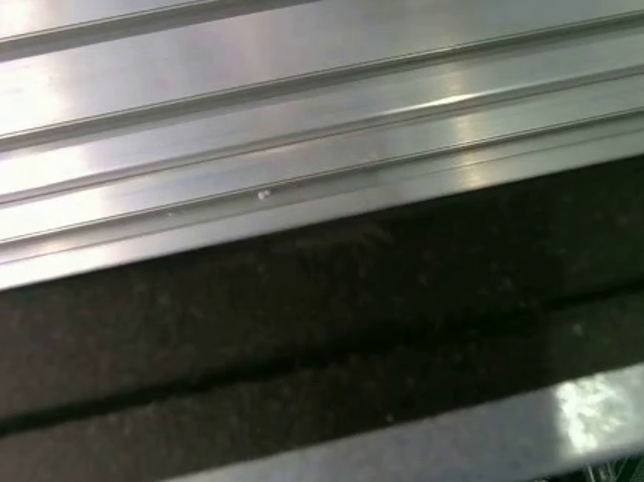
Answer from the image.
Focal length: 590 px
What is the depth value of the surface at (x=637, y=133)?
~0.224 m.
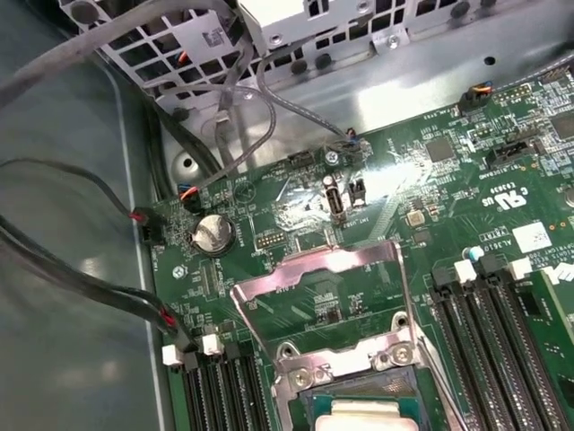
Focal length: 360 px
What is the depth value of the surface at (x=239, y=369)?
~0.163 m.
